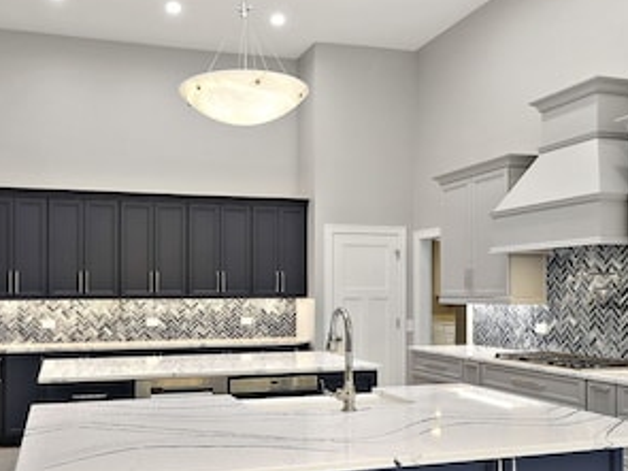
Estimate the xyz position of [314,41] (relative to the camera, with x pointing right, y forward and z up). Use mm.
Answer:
(-20, 7526, 2007)

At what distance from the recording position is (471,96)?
6.90 m

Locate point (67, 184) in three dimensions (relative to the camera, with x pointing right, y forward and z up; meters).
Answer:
(-2.55, 7.12, 0.52)

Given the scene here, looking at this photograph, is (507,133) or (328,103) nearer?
(507,133)

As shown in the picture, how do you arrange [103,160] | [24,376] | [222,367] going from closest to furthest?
[222,367] → [24,376] → [103,160]

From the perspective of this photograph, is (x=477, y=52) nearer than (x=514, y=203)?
No

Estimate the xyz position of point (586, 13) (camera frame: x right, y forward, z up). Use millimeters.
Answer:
(2010, 5524, 1632)

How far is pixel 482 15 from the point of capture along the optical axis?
6.76 meters

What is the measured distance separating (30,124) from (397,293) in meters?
4.19

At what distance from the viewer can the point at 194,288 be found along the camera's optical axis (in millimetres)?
7078

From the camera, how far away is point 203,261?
715 cm

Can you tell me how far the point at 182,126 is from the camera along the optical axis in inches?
298

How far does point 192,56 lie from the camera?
7663mm

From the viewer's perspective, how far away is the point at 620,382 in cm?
414

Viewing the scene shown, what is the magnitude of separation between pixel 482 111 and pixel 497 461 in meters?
4.71

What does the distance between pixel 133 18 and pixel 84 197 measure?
177 centimetres

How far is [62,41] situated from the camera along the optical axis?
23.7 feet

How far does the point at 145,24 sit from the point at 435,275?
399 centimetres

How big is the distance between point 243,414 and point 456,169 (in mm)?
4548

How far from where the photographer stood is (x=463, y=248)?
20.7ft

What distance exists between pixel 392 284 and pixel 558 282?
2.18 meters

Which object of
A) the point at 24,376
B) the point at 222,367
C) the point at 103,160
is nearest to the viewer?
the point at 222,367

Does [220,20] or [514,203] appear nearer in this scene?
[514,203]
